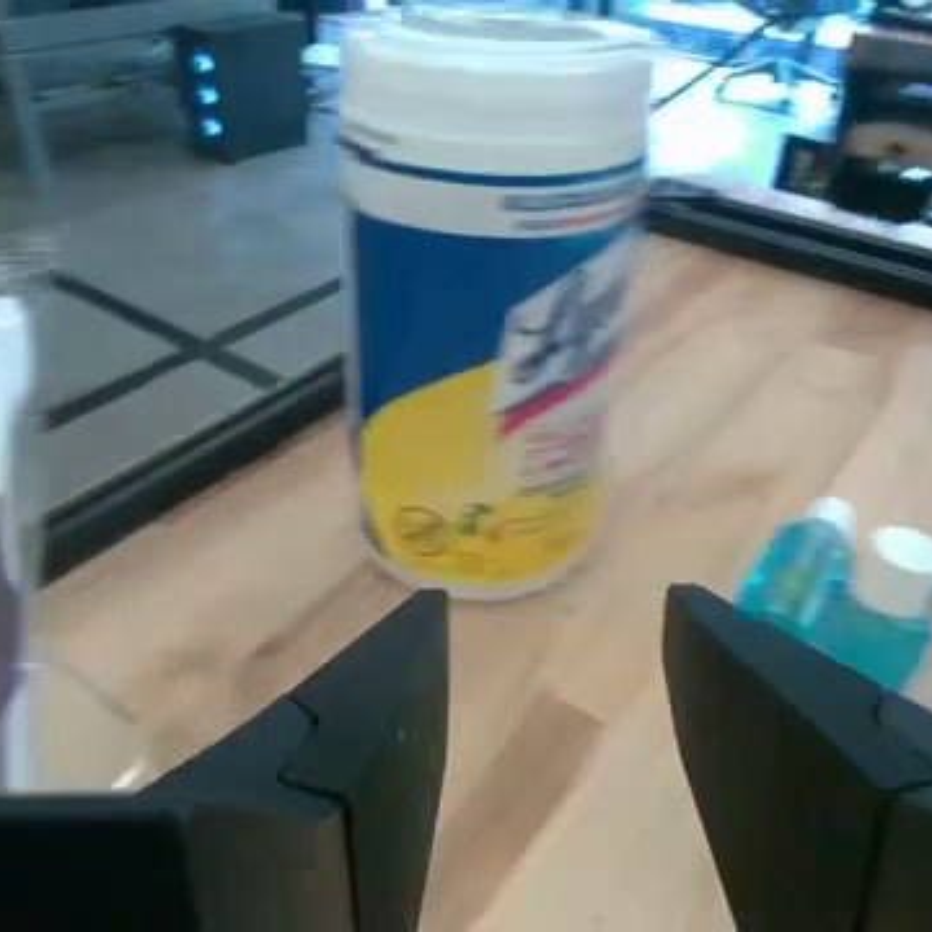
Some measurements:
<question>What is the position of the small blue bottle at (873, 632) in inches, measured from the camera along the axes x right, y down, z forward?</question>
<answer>(4.9, 2.0, 10.6)</answer>
